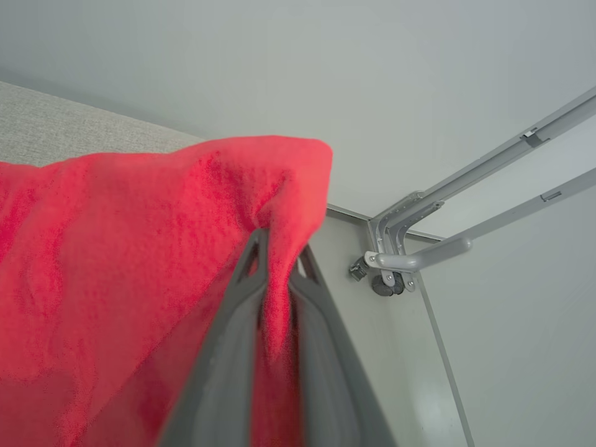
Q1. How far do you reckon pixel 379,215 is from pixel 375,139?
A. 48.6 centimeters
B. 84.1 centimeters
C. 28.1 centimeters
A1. C

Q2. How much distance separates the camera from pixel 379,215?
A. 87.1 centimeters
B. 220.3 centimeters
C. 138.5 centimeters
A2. A

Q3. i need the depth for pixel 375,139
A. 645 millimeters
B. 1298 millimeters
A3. A

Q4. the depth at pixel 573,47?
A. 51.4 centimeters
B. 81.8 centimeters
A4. A

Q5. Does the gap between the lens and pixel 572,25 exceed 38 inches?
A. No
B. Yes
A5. A

